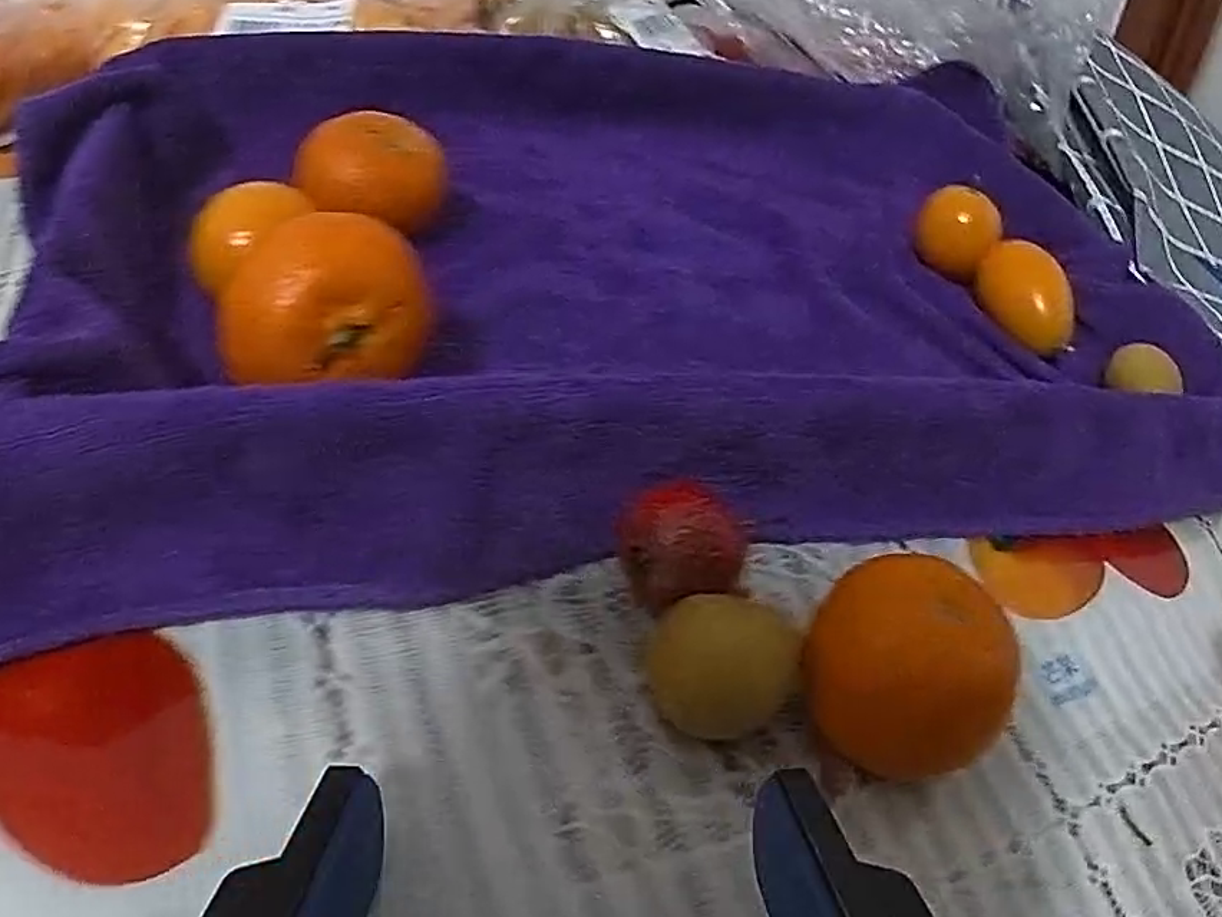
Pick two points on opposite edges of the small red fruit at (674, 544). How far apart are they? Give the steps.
Actual size ~ 2.3 cm
Endpoints: (619, 560), (743, 525)
Size in the image = sqrt((743 - 619)**2 + (560 - 525)**2) = 129 px
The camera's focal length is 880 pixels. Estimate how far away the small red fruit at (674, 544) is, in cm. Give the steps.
Depth = focal length * actual size / size in the image = 880 * 2.3 / 129 = 15.7 cm
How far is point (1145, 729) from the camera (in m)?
0.167
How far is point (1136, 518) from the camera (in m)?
0.202
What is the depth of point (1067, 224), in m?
0.280
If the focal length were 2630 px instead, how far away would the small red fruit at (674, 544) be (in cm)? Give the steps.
Depth = focal length * actual size / size in the image = 2630 * 2.3 / 129 = 46.9 cm
